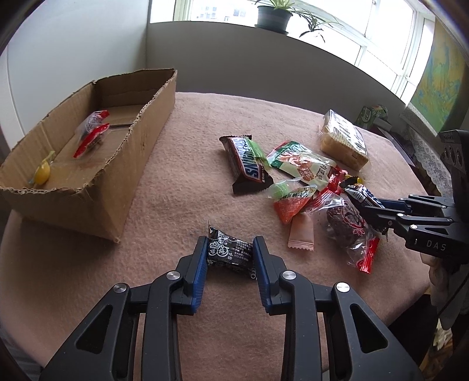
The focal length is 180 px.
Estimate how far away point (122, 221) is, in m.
0.12
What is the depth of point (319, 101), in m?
0.72
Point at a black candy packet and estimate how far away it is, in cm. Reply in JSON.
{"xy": [230, 251], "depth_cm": 10.8}
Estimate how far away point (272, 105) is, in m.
0.32
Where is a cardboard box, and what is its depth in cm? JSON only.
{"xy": [87, 195], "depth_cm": 7.2}
